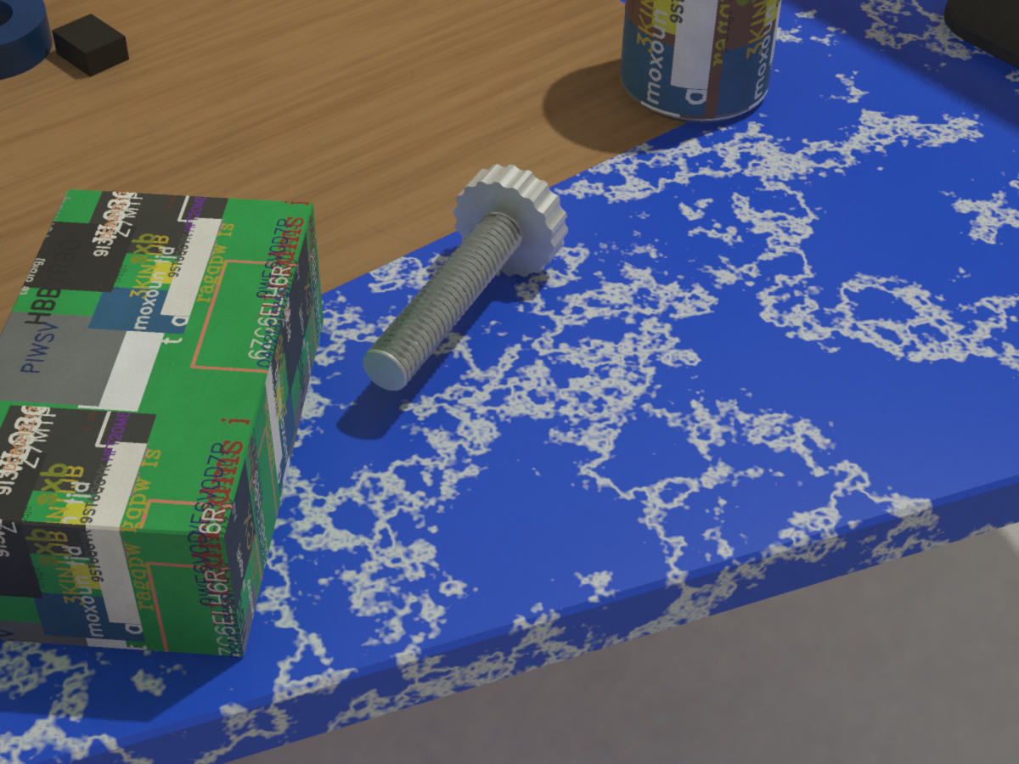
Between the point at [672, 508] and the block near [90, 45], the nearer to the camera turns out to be the point at [672, 508].
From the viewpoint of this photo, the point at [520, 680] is 131.1 cm away.
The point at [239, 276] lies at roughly 58.0 cm from the camera.
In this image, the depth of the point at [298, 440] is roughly 60.8 cm.
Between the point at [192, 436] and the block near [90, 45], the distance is 33.9 cm.
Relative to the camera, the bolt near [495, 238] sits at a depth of 64.9 cm.
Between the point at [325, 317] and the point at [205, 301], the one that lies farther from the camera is the point at [325, 317].
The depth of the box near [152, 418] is 52.6 cm.
